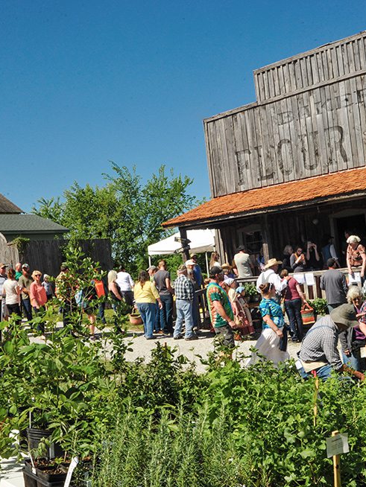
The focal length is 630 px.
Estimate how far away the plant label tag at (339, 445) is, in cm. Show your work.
Edge pixels: (338, 432), (338, 455)
Actual size ≈ 12.2 cm
Size in the image = 455 - 432 = 23 px
Distance from the camera = focal length × actual size / size in the image = 630 × 12.2 / 23 = 334.2 cm
